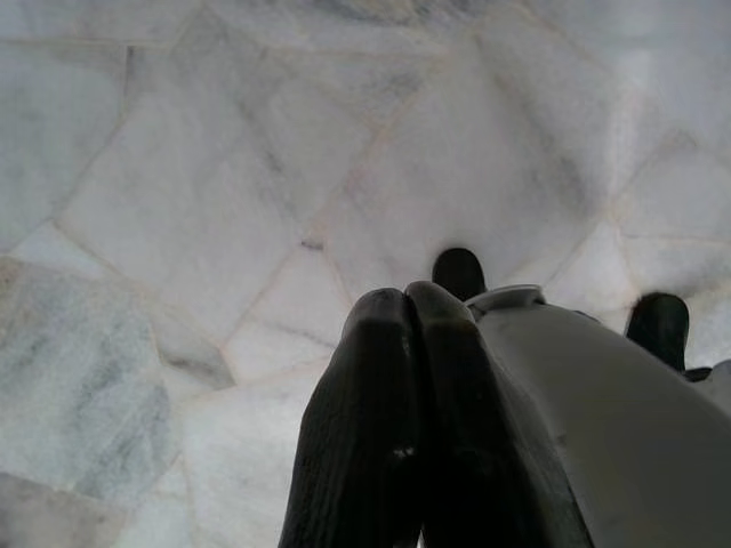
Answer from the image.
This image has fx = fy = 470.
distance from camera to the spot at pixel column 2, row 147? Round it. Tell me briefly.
26 inches, roughly.
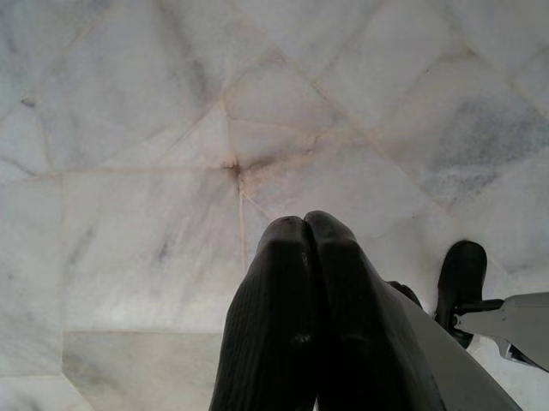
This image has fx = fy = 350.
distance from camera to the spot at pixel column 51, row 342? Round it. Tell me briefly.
26 inches, roughly.
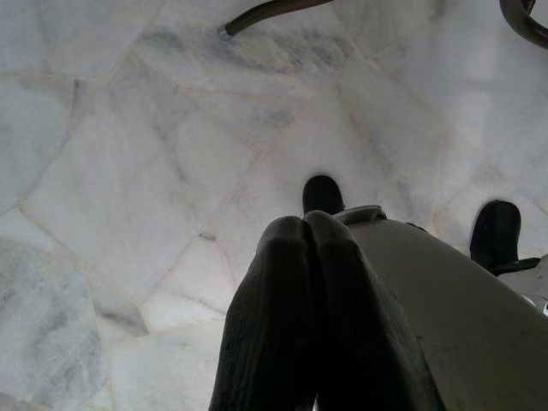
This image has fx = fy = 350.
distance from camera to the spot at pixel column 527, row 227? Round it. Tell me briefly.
23 inches, roughly.
